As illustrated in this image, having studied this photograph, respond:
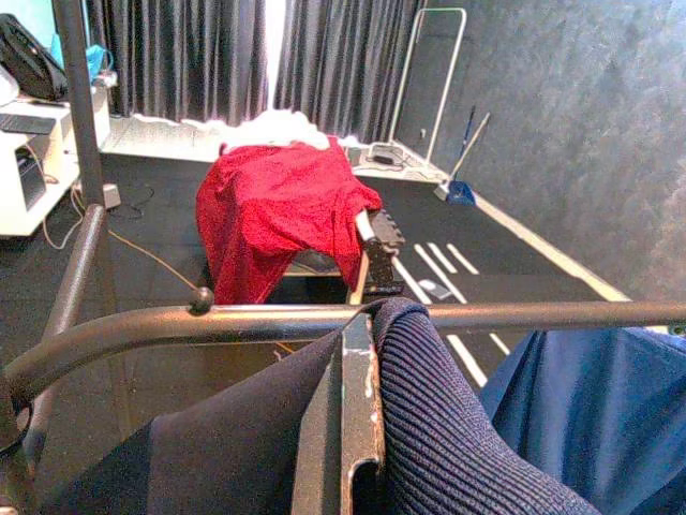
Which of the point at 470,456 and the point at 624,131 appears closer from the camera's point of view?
the point at 470,456

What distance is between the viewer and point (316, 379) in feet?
0.31

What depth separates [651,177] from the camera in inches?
71.06

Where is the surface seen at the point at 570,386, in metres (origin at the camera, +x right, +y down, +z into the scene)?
(0.258, 0.148, 0.494)

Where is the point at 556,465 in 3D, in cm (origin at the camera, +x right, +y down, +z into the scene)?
(24.8, 24.3, 50.5)

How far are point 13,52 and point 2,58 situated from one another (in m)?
0.05

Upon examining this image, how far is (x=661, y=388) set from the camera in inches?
18.20

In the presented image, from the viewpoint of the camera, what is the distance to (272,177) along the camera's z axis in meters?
1.29

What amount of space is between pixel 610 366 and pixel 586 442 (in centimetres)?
9.7

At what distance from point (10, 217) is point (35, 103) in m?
0.49

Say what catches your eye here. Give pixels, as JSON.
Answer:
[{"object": "rail", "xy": [268, 321]}]

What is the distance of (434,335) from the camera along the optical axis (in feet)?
0.28

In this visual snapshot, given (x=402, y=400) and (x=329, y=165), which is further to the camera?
(x=329, y=165)

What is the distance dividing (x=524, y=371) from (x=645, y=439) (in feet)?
0.47

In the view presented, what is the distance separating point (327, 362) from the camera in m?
0.10

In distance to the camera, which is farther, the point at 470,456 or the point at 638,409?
the point at 638,409

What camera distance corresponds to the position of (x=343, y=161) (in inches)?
58.57

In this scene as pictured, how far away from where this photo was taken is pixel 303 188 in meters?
1.28
